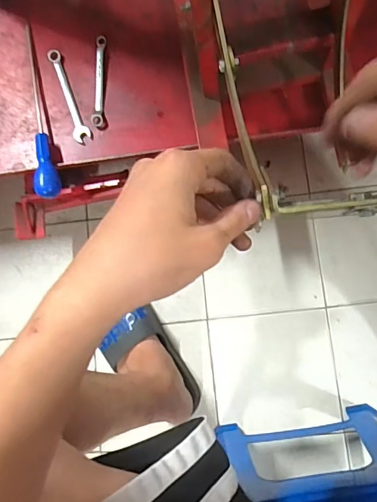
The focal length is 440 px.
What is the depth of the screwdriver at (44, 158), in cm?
61.7
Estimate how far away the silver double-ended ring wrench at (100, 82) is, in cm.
62.9
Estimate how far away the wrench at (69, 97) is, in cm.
63.3
